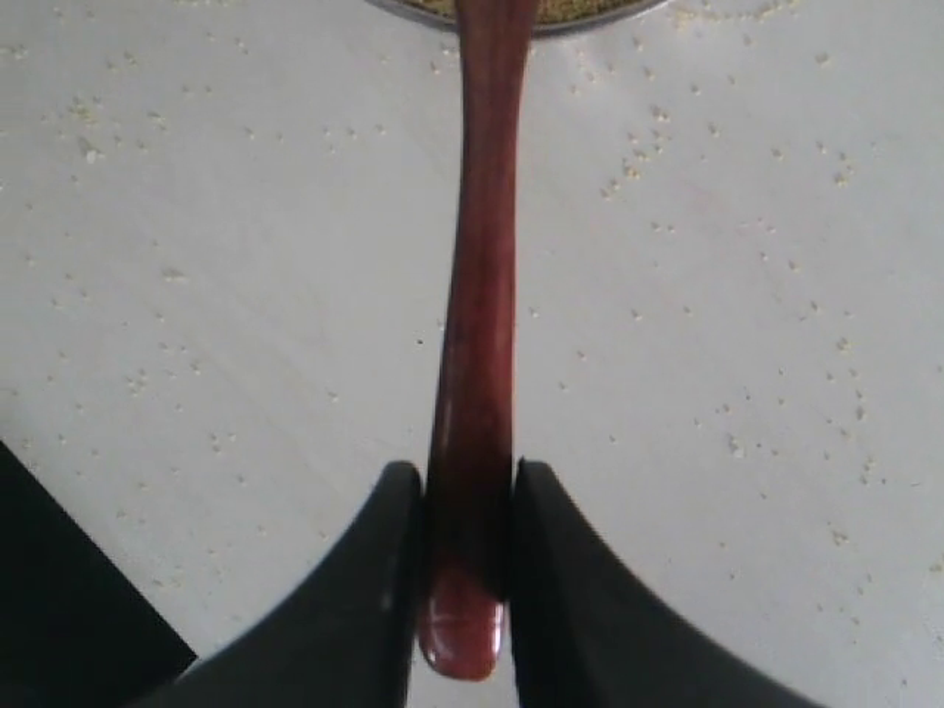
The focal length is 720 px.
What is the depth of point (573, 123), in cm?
21.9
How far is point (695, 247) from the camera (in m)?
0.226
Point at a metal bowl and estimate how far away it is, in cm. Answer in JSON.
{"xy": [592, 22], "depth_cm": 16.8}
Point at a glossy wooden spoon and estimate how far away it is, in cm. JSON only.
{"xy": [469, 456], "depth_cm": 10.5}
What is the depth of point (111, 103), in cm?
22.9
